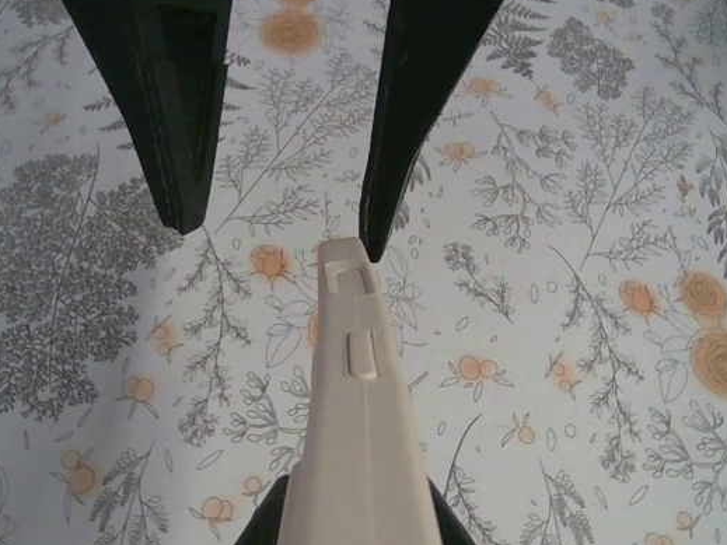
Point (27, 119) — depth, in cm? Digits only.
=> 35.3
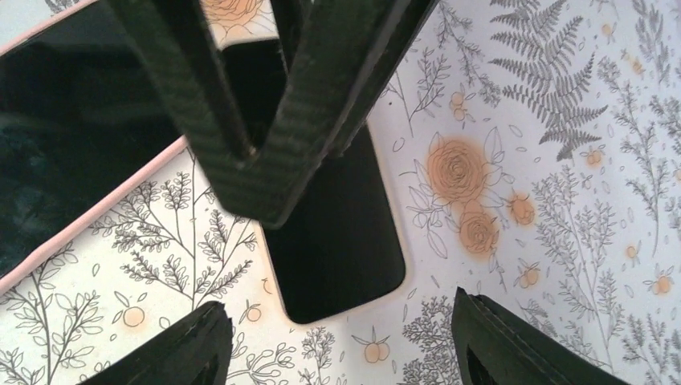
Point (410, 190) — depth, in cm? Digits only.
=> 20.9
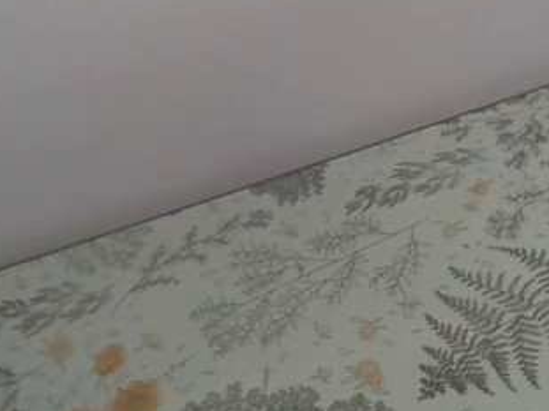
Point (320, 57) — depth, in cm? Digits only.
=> 51.1
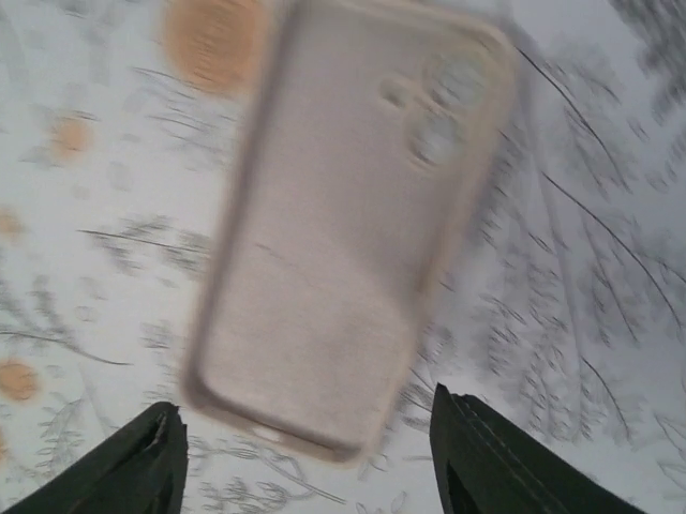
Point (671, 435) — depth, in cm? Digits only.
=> 15.9
